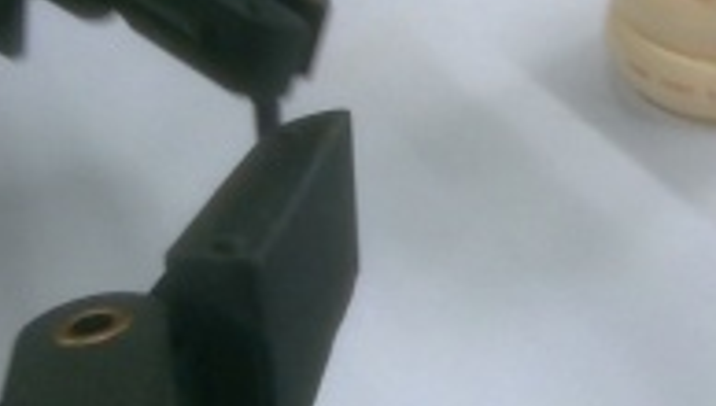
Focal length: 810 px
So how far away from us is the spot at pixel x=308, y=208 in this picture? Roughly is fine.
about 9 centimetres
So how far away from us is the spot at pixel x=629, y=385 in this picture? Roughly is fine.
about 24 centimetres
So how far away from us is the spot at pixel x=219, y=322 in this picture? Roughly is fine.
about 7 centimetres
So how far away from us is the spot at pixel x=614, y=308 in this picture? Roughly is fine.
about 26 centimetres
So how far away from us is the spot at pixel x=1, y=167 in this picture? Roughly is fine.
about 38 centimetres
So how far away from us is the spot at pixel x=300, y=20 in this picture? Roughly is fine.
about 17 centimetres
